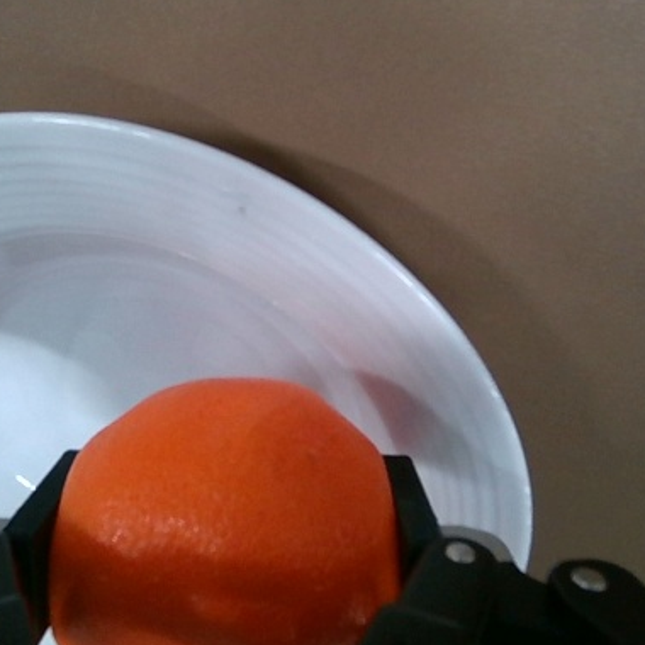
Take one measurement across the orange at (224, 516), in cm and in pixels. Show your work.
Real size ≈ 6.3 cm
Edges: (58, 516), (394, 516)
Apparent size = 394 − 58 = 336 px
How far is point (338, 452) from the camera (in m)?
0.127
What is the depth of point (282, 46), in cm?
14.9
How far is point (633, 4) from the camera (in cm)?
12.9
